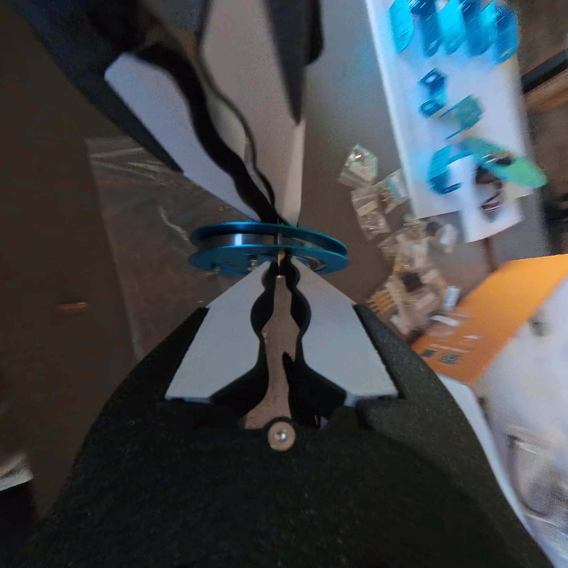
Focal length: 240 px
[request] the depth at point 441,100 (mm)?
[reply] 317 millimetres
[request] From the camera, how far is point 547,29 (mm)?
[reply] 1957 millimetres
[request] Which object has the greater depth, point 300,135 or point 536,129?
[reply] point 536,129
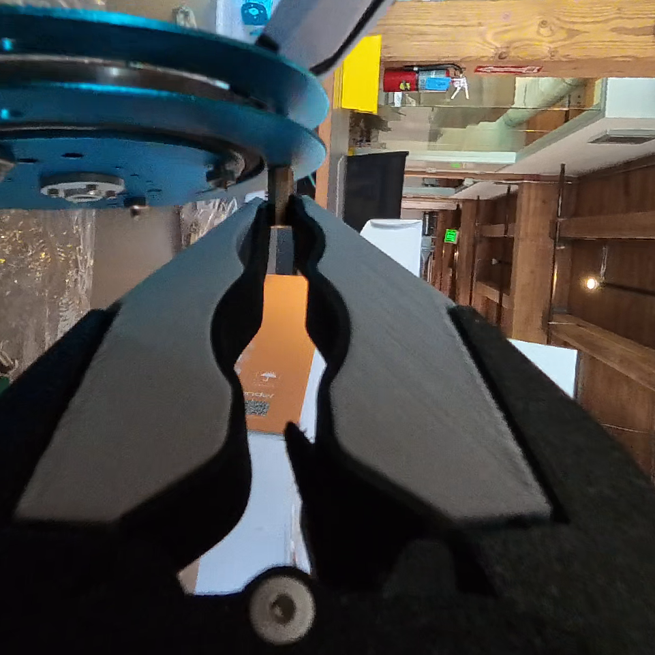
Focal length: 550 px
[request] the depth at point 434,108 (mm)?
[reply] 4210 millimetres
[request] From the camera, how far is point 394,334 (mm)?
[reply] 91 millimetres
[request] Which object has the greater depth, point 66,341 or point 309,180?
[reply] point 309,180
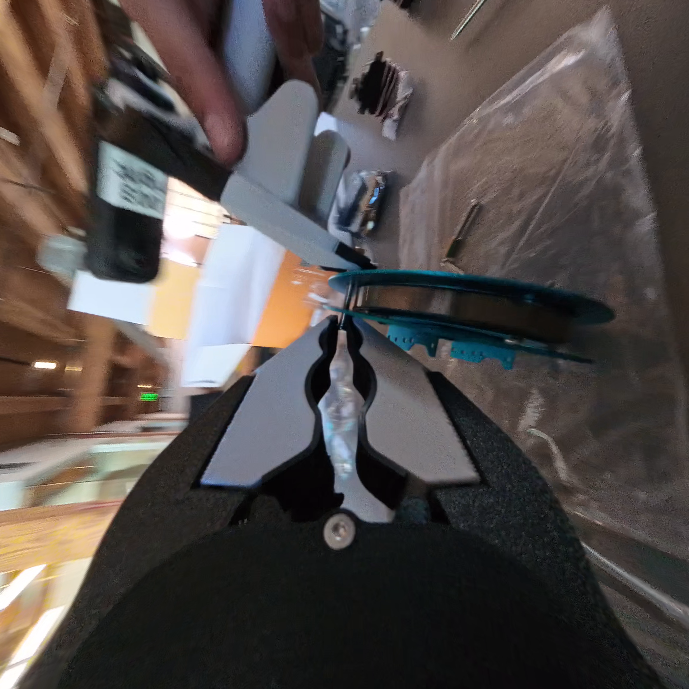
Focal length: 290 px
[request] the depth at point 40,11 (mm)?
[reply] 3536 millimetres
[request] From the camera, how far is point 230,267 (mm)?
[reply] 836 millimetres
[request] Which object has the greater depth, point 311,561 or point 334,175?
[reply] point 334,175
